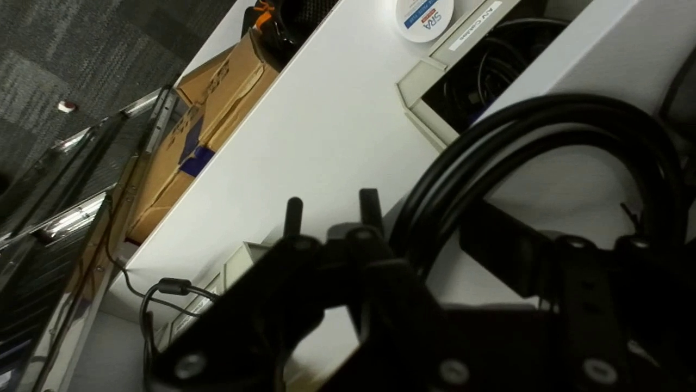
**The round white disc near (427,19) or the point at (610,216): which one is farther away from the camera?**
The round white disc near (427,19)

**Now determine: the point at (217,305) or the point at (85,47), which is farther from the camera?**
The point at (85,47)

**Next: depth of the point at (28,183) minus depth of the point at (138,145). In cm, please.**
17.1 cm

**What's the z-distance of the point at (10,213) from the camera? In cm, please.**
80.3 cm

**what depth is the point at (606,162) at
In cm, please.**
16.3 cm

